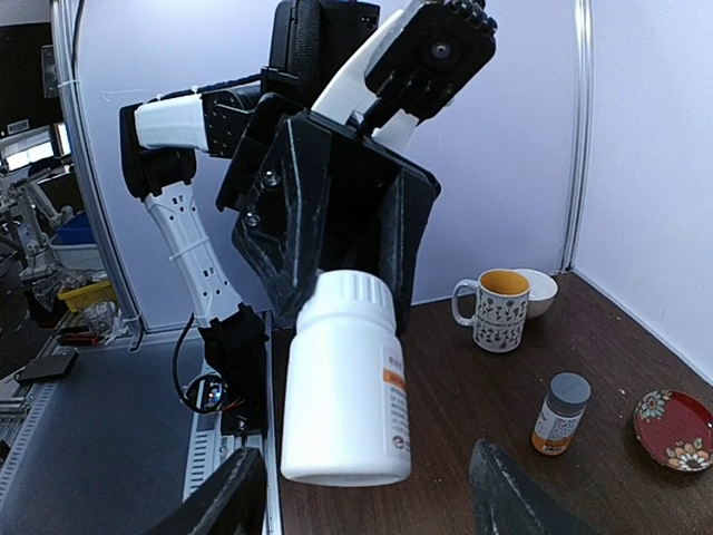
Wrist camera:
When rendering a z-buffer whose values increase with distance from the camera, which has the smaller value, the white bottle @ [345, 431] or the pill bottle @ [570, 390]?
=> The white bottle
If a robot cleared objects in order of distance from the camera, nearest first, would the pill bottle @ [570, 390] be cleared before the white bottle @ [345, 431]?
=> No
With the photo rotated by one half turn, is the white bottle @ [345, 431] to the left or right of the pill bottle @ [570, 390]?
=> Right
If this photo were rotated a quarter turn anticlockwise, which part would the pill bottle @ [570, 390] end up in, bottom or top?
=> Top
